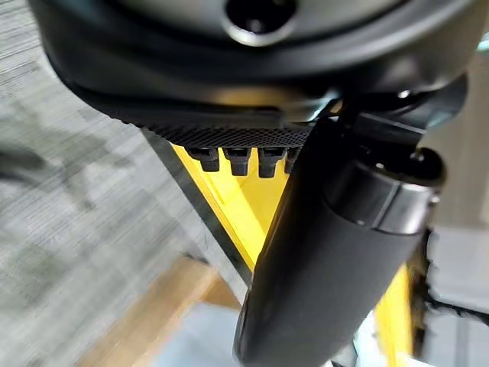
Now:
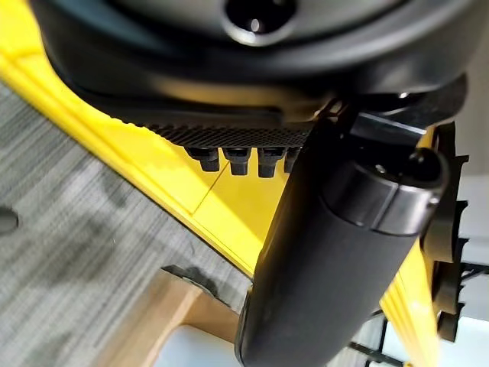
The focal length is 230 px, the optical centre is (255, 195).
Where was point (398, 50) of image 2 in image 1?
on the gripper
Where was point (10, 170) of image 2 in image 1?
[94, 146]
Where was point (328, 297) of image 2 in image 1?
on the gripper
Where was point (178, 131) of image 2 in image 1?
on the gripper
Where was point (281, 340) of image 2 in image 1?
on the gripper
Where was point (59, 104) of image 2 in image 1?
hidden
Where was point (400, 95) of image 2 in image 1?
on the gripper
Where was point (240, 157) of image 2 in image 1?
on the gripper
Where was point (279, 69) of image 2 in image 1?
on the gripper
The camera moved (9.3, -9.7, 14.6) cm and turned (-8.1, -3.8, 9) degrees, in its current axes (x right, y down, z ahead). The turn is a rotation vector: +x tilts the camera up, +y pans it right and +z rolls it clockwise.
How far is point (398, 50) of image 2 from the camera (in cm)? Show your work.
Same point in image 1: it moves with the camera, so can't triangulate
Depth by eye ≈ 4.2 cm
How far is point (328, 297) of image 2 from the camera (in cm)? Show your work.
Same point in image 1: it moves with the camera, so can't triangulate
Depth by eye ≈ 6.5 cm
